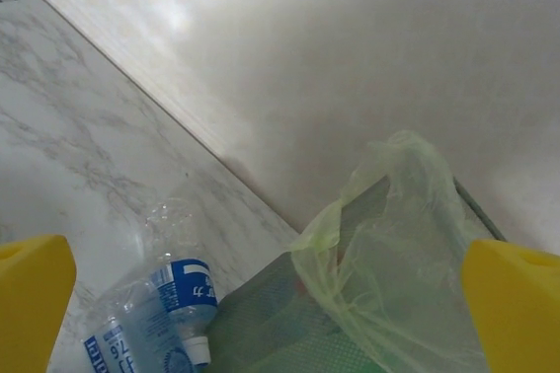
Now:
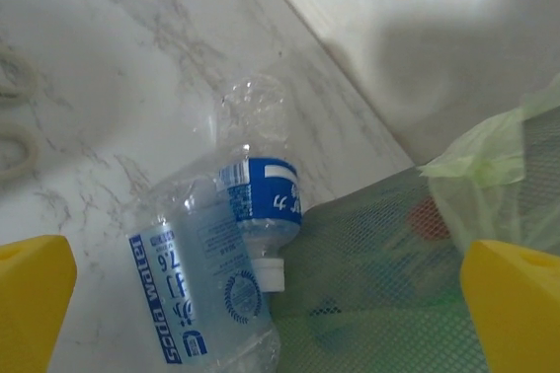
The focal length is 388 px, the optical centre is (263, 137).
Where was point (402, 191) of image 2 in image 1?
[282, 266]
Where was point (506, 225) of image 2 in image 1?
[331, 273]
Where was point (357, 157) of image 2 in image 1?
[261, 247]
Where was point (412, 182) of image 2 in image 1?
[287, 257]
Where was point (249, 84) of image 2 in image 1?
[164, 206]
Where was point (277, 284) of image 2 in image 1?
[204, 357]
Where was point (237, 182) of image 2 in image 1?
[164, 282]
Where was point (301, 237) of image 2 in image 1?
[220, 317]
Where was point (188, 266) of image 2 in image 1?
[134, 349]
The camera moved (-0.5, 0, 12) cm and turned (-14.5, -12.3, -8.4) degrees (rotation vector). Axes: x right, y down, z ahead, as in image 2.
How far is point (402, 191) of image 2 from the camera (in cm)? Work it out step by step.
In image 1: (282, 266)
Lens distortion: small
Corrected for the turn = (282, 266) rotated by (14.5, 12.3, 8.4) degrees = (353, 173)
Disparity in x = 353 − 402 = -49 px
Pixels from centre = 353 − 263 = 90 px
Depth = (focal length × move right − pixels from centre × move ahead) / disparity = (388 × (-0.5) − 90 × 12) / (-49) = (-194 − 1080) / (-49) = -1274 / (-49) = 26.0 cm
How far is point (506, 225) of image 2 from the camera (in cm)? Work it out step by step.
In image 1: (331, 273)
Lens distortion: small
Corrected for the turn = (331, 273) rotated by (14.5, 12.3, 8.4) degrees = (401, 189)
Disparity in x = 401 − 506 = -105 px
Pixels from centre = 401 − 263 = 138 px
Depth = (focal length × move right − pixels from centre × move ahead) / disparity = (388 × (-0.5) − 138 × 12) / (-105) = (-194 − 1656) / (-105) = -1850 / (-105) = 17.6 cm
